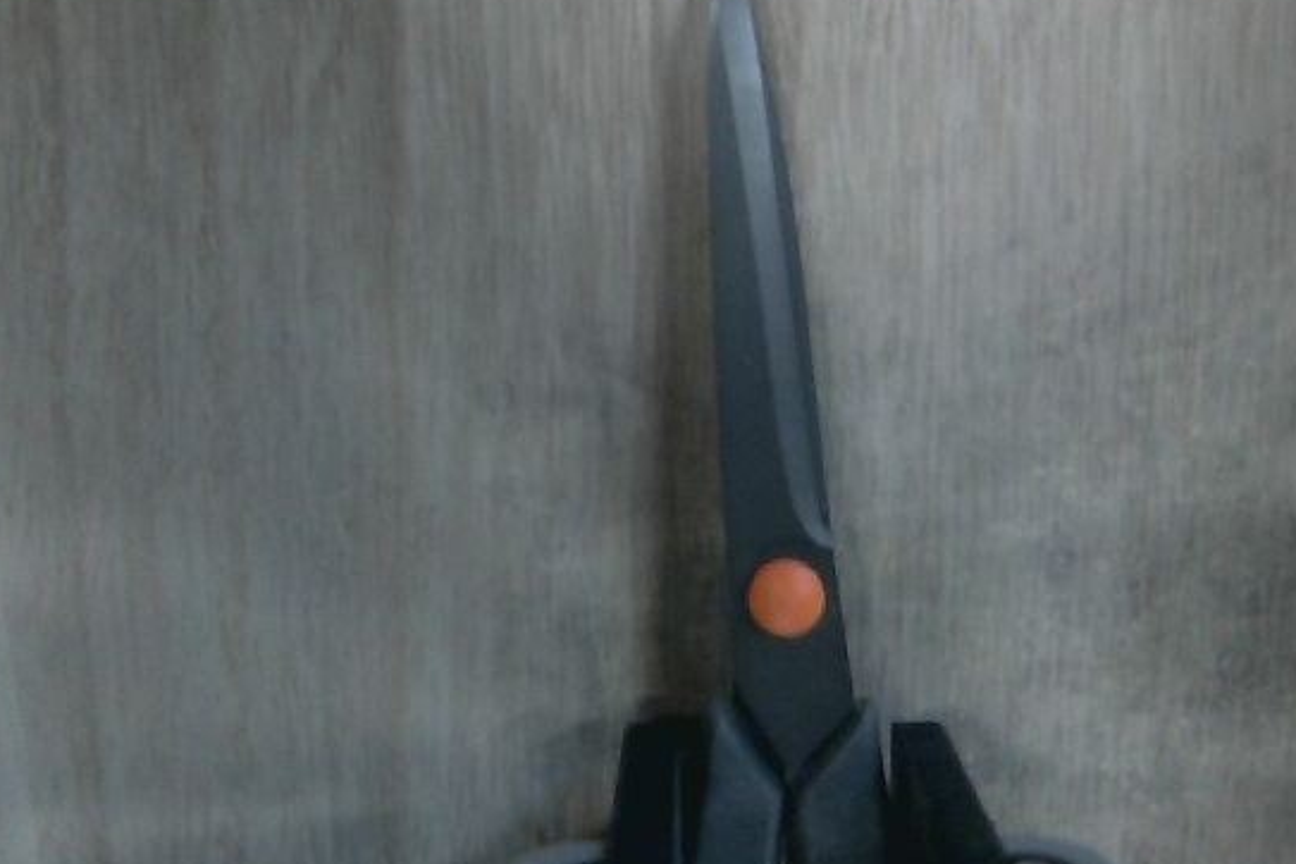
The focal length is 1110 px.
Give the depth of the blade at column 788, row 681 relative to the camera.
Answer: 145 mm
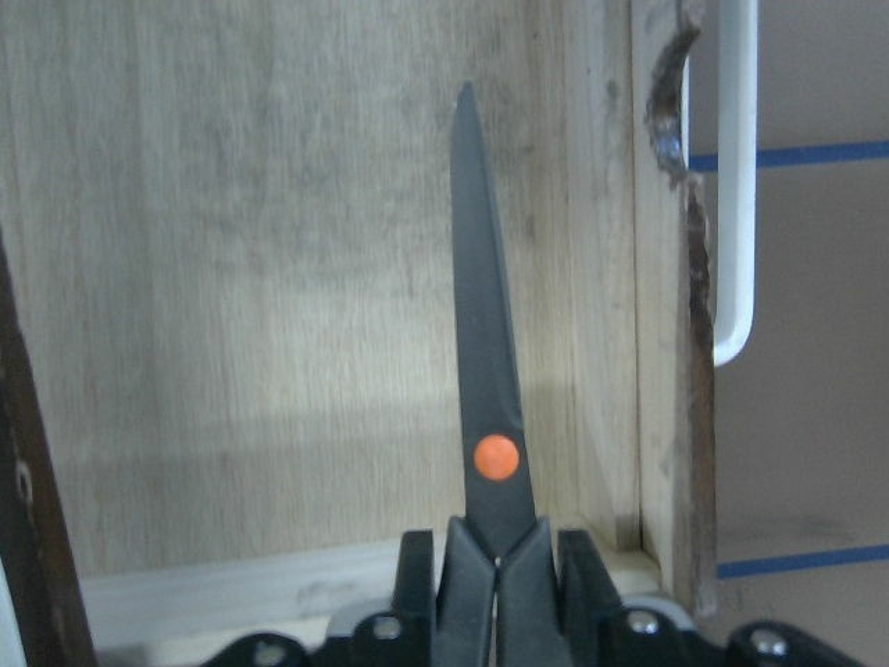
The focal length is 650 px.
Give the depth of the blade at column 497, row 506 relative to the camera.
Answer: 143 mm
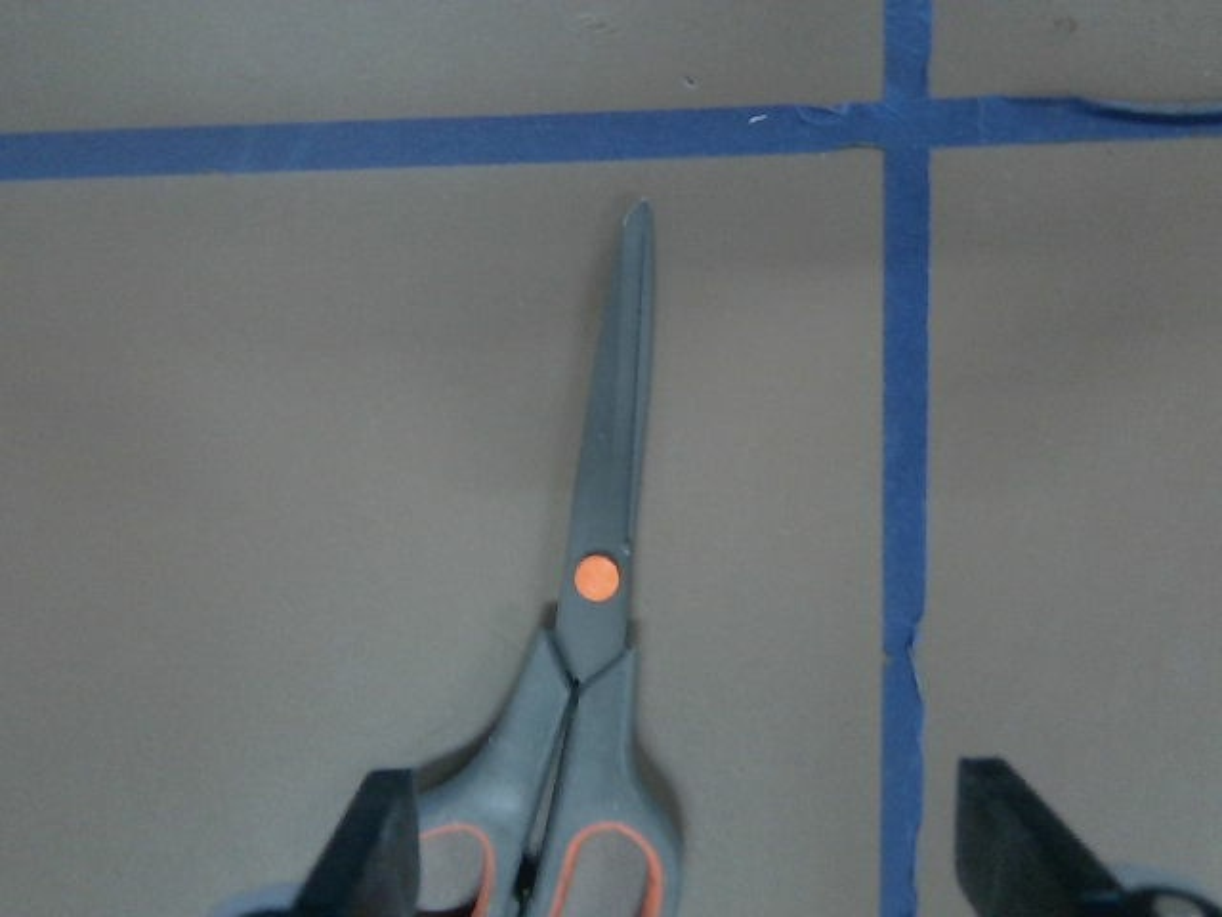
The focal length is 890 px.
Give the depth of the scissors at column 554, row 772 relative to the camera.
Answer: 203 mm
